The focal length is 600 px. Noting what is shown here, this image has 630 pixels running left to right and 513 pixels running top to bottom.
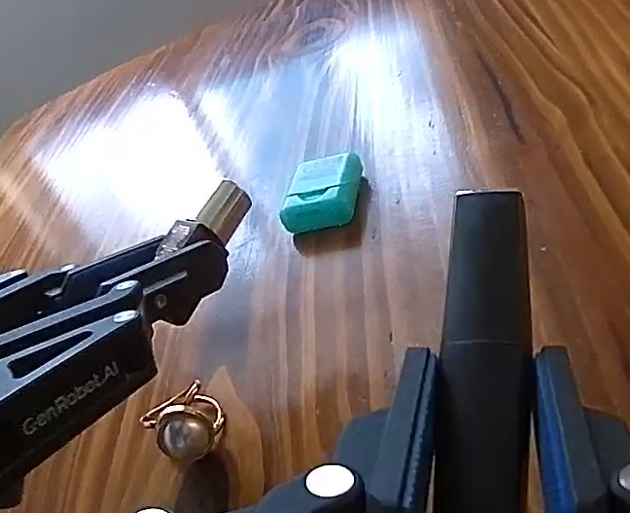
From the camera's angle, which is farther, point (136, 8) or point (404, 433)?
point (136, 8)

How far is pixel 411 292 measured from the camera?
0.26 metres

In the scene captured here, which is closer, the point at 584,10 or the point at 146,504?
the point at 146,504

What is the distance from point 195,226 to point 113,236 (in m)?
0.22

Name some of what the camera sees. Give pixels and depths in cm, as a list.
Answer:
- long black tube (484, 328): 11.4 cm

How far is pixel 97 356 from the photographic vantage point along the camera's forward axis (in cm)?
14.3

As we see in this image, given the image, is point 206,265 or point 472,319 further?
point 206,265

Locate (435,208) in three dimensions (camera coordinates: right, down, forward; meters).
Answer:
(0.060, -0.024, 0.295)

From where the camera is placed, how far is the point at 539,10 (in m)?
0.42

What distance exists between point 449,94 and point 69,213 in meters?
0.33

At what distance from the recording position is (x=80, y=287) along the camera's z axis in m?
0.21

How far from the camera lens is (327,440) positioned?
22.3 centimetres

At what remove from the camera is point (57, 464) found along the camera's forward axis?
0.27 metres

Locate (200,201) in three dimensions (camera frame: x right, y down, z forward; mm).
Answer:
(-78, -35, 399)

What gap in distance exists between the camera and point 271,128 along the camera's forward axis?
43.8 centimetres

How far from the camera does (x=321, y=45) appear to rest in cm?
52.9

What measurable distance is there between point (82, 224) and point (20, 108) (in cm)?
122.6

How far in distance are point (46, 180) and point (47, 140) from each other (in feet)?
0.44
